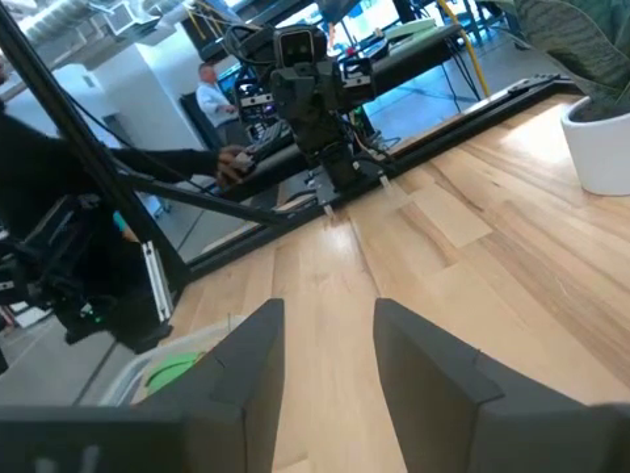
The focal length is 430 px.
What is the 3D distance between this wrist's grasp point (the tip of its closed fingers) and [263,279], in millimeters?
537

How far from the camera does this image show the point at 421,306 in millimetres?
401

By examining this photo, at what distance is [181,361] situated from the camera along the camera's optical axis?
0.442 m

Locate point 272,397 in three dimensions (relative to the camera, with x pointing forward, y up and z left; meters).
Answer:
(0.081, -0.031, 0.008)

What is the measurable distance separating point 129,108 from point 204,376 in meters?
5.769

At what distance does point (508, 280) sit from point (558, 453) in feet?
1.180

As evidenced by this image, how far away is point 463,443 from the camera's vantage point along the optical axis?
63 millimetres

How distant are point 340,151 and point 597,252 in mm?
455

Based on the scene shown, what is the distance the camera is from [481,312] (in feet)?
1.170

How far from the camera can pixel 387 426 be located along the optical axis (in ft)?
0.981

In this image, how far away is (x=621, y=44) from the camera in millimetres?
356

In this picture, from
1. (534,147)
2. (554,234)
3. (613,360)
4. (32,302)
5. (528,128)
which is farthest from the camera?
(32,302)

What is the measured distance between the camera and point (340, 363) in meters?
0.383

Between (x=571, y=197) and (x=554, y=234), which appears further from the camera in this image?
(x=571, y=197)

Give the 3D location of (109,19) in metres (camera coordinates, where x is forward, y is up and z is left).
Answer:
(4.893, 2.563, 2.427)

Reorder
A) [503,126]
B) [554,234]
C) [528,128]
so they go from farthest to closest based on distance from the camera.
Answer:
1. [503,126]
2. [528,128]
3. [554,234]

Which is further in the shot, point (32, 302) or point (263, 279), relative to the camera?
point (32, 302)

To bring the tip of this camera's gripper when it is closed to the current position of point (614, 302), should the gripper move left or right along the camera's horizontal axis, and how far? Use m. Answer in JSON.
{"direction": "right", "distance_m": 0.203}

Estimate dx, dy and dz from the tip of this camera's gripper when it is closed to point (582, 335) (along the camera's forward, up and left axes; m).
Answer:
(0.182, -0.047, -0.173)

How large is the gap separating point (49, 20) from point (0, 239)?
4.572 metres

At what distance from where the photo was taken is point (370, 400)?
32.7 cm

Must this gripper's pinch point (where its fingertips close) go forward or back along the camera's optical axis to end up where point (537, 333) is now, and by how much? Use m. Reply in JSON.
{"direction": "forward", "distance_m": 0.202}

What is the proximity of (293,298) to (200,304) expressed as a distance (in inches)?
8.50

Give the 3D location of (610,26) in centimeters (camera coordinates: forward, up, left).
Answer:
(35.4, 16.9, -23.9)

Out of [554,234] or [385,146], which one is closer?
[554,234]

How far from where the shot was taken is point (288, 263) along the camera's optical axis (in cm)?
64.8

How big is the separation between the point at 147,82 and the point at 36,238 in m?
4.961
